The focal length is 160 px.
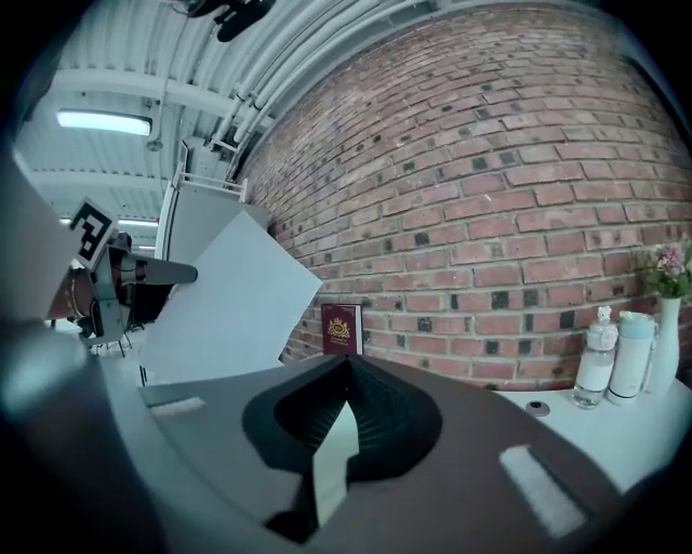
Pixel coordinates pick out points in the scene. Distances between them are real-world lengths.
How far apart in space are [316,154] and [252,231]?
0.716 metres

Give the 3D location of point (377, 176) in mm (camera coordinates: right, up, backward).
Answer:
(99, 328, -497)

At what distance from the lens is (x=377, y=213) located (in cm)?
49.9

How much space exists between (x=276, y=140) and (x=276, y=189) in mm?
564

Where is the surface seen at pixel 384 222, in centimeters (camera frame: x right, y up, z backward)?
(11.1, 16.2, -48.6)

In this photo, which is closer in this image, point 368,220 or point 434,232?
point 434,232

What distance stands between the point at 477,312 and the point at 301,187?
890 millimetres

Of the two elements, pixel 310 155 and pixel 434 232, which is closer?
pixel 434 232

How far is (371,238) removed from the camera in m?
0.519

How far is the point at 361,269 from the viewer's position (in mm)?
539

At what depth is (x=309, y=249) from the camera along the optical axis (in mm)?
712

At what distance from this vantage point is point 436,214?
0.390 metres

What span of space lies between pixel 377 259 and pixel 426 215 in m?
0.191

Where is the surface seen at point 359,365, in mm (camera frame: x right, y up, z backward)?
(7, -54, -90)

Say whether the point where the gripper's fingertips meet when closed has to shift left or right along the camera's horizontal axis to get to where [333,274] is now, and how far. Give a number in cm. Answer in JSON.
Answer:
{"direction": "left", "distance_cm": 5.0}

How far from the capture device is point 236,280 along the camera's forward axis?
0.198 m

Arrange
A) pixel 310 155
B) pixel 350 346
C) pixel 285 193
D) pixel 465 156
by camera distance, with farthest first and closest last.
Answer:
pixel 285 193 > pixel 310 155 > pixel 350 346 > pixel 465 156

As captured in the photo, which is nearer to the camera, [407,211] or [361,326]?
[407,211]

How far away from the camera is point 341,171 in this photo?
59.8 centimetres

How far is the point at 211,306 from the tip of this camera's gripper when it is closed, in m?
0.185

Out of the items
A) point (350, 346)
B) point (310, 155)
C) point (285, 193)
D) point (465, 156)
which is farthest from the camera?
point (285, 193)

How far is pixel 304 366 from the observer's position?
8.7 centimetres

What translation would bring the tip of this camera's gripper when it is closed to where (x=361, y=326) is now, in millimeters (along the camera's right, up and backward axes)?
(50, -116, -412)

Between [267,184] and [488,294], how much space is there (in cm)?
139.0

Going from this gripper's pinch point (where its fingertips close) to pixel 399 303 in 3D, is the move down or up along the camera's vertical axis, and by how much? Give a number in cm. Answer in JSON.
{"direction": "down", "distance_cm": 3.1}

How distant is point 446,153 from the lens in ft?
1.171

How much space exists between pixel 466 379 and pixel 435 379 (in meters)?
0.424
